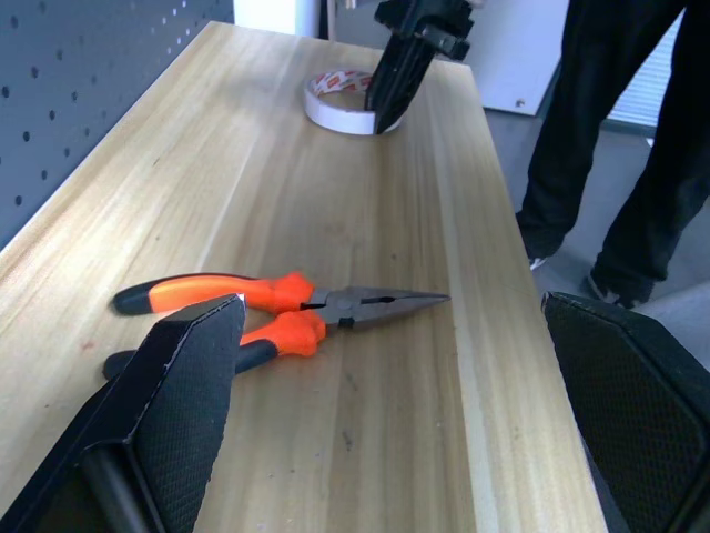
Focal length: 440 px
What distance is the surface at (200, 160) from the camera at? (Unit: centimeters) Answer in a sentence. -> In this image, the depth of the surface at (200, 160) is roughly 28.5 cm.
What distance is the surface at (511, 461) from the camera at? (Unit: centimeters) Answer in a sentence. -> In this image, the depth of the surface at (511, 461) is roughly 17.7 cm.
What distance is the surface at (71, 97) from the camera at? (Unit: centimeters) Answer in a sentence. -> In this image, the depth of the surface at (71, 97) is roughly 25.9 cm.
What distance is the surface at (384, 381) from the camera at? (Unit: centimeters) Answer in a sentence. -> In this image, the depth of the surface at (384, 381) is roughly 19.3 cm.
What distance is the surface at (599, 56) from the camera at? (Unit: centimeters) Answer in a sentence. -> In this image, the depth of the surface at (599, 56) is roughly 84.5 cm.
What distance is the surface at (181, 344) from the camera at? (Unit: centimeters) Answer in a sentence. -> In this image, the depth of the surface at (181, 344) is roughly 7.1 cm.
